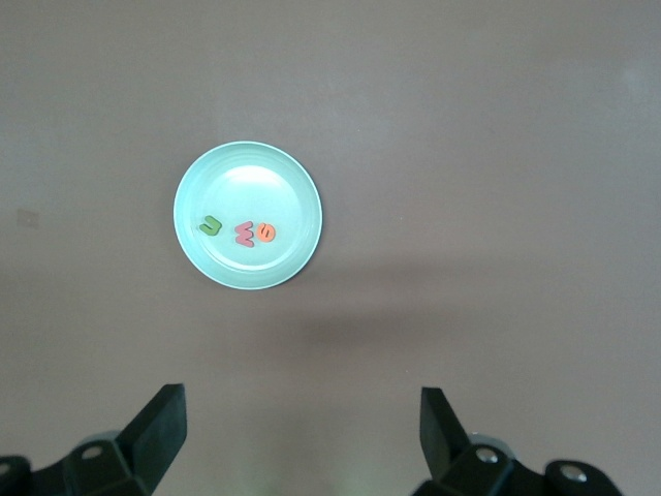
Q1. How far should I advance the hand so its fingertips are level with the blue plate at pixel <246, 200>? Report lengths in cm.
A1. 40.0 centimetres.

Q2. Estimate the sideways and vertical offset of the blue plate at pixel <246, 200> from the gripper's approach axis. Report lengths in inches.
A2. Shift 4.1 inches to the left and 3.2 inches up.

